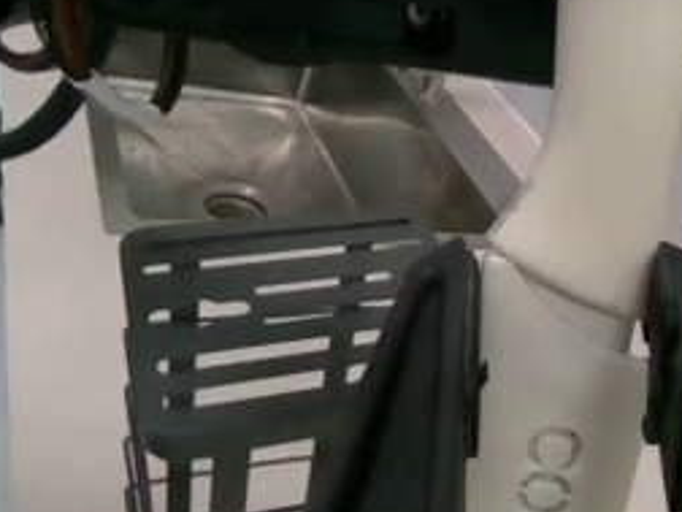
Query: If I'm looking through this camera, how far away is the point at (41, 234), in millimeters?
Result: 656 mm.
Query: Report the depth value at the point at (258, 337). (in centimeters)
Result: 29 cm.
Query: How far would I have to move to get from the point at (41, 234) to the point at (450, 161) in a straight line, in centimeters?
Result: 49 cm.
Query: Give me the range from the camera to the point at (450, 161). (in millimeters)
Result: 1005 mm.
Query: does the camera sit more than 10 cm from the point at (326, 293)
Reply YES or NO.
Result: YES.
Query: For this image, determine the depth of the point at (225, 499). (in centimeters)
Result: 29 cm.
